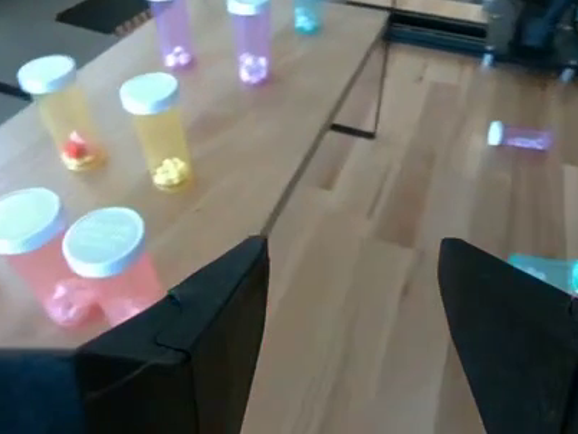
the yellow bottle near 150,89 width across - 2 centimetres
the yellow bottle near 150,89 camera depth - 22 centimetres
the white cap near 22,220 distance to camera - 16 centimetres
